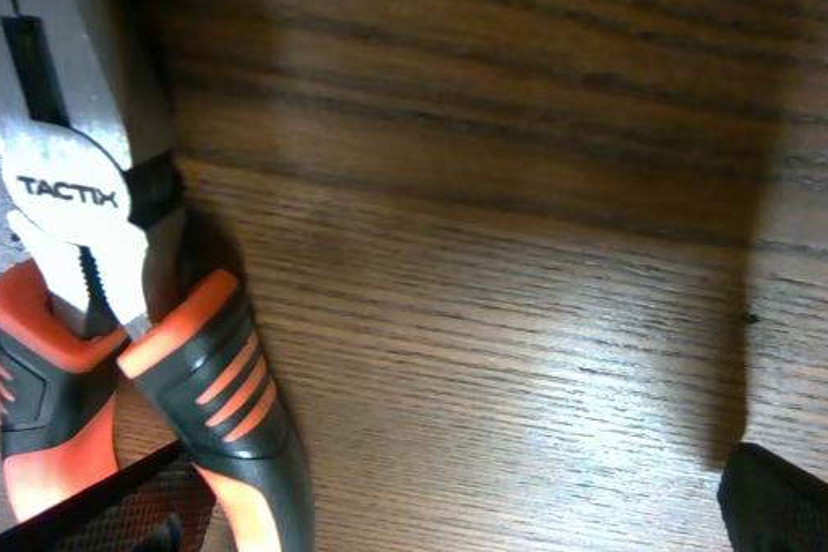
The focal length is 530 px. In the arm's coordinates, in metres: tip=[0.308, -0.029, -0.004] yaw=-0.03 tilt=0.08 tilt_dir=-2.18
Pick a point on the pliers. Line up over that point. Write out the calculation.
Pliers: pixel (93, 315)
Where the gripper would land: (466, 439)
Gap right in the picture ~ -0.053 m
Gap up in the picture ~ 0.034 m
Picture right, in the arm's axes = (cos(yaw), sin(yaw)) = (cos(-0.03), sin(-0.03)) = (1.000, -0.030)
Picture up, in the arm's axes = (-sin(yaw), cos(yaw)) = (0.030, 1.000)
Move = gap right * picture right + gap up * picture up = -0.053 * (1.000, -0.030) + 0.034 * (0.030, 1.000) = (-0.052, 0.036) m
Goal = tip + move = (0.308, -0.029) + (-0.052, 0.036) = (0.256, 0.007) m
Distance to move = sqrt((-0.052)**2 + 0.036**2) = 0.063 m
Lined up already (within 0.02 m)? 0.063 >= 0.02, so no
